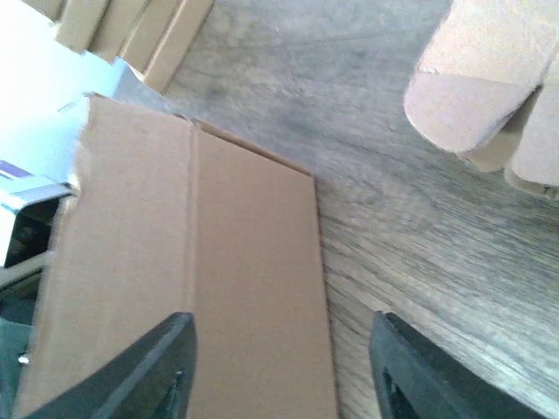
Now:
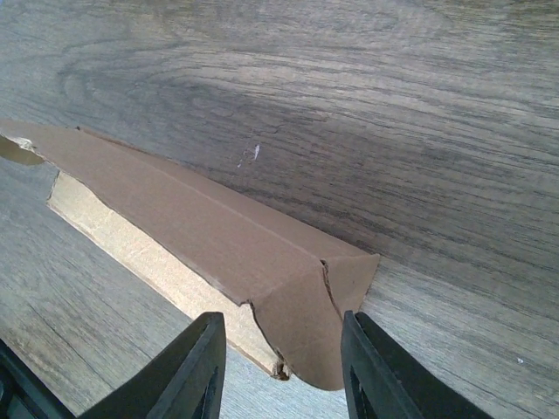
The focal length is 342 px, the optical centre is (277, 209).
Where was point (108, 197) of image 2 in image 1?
moved
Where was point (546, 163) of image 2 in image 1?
out of view
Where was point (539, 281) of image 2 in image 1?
out of view
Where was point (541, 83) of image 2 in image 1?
[544, 338]
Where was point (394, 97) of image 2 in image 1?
[365, 295]
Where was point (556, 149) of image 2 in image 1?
out of view
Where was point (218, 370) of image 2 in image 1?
on the gripper
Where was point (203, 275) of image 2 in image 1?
moved
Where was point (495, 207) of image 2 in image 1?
out of view
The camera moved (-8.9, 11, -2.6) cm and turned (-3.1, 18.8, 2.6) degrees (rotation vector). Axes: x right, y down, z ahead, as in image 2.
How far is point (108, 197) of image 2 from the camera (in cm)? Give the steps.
In image 1: it moved, so can't triangulate
Estimated depth ≈ 12.1 cm
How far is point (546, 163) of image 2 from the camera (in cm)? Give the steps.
In image 1: out of view, so can't triangulate
Estimated depth ≈ 18.1 cm
